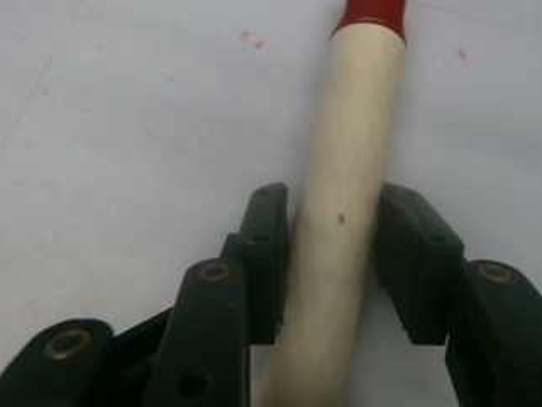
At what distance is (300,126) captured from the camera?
0.119m

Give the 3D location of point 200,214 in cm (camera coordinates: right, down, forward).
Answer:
(-2.1, 0.3, 11.3)

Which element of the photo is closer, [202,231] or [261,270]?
[261,270]

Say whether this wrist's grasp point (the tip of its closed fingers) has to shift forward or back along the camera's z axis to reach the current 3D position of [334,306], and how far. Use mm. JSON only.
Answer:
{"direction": "back", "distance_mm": 30}

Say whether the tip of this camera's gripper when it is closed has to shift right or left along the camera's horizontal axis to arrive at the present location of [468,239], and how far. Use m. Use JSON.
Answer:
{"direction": "right", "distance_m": 0.041}

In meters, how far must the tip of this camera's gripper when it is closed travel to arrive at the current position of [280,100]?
0.046

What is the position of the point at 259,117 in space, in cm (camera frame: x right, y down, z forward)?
(-0.3, -2.8, 12.1)

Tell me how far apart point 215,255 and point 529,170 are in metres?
0.102

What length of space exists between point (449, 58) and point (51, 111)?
0.134 metres

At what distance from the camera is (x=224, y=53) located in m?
0.128

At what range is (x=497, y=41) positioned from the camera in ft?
0.402

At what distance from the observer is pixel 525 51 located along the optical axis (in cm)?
12.1

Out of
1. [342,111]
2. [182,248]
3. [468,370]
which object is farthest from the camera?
[182,248]

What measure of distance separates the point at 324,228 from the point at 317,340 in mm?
25

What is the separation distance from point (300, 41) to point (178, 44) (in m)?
0.042

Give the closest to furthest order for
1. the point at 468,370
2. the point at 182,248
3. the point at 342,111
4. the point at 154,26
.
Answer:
1. the point at 468,370
2. the point at 342,111
3. the point at 182,248
4. the point at 154,26

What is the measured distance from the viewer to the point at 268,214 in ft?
0.277

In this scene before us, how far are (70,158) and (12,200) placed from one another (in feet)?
0.068

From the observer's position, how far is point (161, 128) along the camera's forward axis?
122 mm

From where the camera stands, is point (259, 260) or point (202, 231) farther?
point (202, 231)

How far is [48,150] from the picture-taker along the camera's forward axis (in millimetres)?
122

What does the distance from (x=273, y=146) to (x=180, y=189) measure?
0.104ft

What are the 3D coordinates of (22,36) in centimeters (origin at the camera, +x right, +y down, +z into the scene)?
(-8.5, -5.8, 13.4)

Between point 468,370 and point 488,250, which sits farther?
point 488,250

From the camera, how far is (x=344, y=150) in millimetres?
89

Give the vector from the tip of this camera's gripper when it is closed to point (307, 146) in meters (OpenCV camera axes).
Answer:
(-0.007, -0.027, 0.006)

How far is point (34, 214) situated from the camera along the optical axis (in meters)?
0.117
